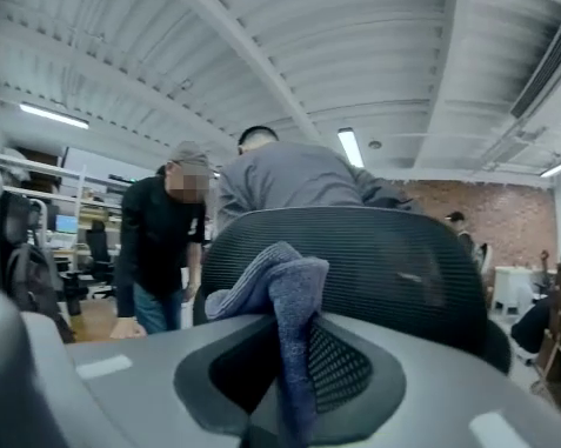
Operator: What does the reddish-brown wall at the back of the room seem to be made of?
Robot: It seems to be made of brick.
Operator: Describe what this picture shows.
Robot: A wide-angle view of a workspace shows a cloth held in a gripper in front of a black-backed chair, with people, shelves and a brick wall behind it.
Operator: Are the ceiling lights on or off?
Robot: The ceiling lights are on.
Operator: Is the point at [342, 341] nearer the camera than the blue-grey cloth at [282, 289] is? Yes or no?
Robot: Yes
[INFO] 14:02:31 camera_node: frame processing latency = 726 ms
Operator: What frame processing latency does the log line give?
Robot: The log line gives a frame processing latency of 726 ms.
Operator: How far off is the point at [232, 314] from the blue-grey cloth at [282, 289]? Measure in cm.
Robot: About 3.5cm
